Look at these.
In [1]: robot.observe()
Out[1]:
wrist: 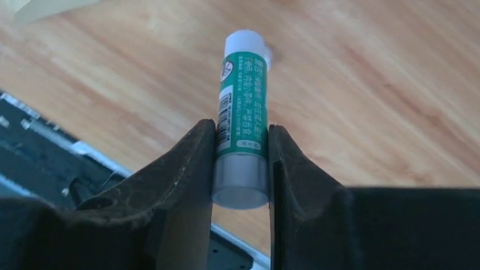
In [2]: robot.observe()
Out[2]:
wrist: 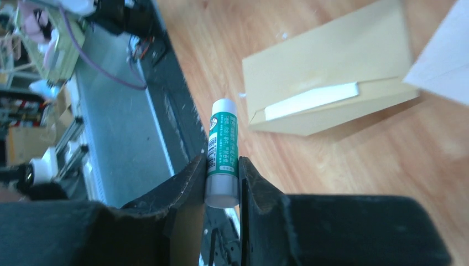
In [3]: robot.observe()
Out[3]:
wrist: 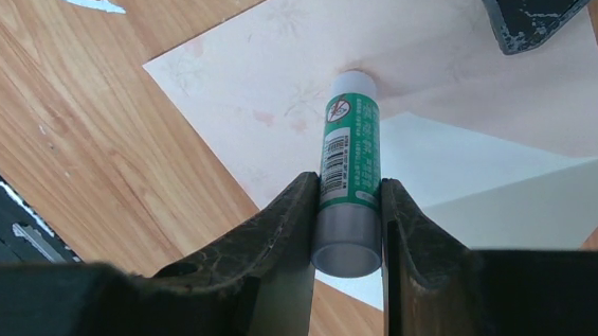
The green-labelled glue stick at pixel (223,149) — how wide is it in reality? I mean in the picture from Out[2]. Close to 18 millimeters.
